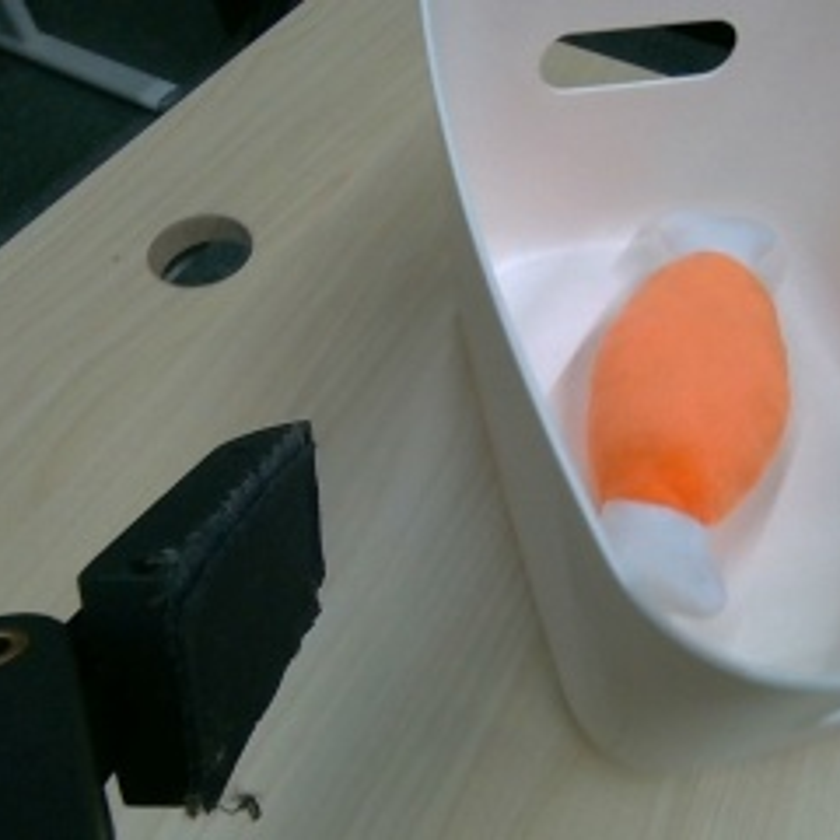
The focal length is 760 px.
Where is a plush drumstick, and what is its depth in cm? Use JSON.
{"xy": [687, 411], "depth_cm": 26.6}
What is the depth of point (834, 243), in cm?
33.8
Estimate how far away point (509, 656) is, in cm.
27.2
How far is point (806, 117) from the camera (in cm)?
32.0
